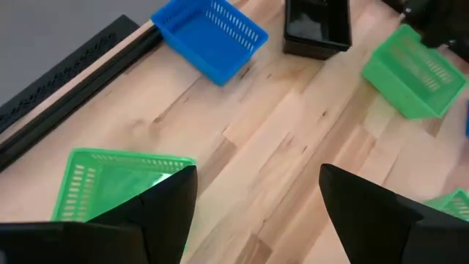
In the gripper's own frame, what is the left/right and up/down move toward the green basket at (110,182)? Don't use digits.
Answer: nineteen centimetres to the left / twelve centimetres down
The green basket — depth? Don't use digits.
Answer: thirty-four centimetres
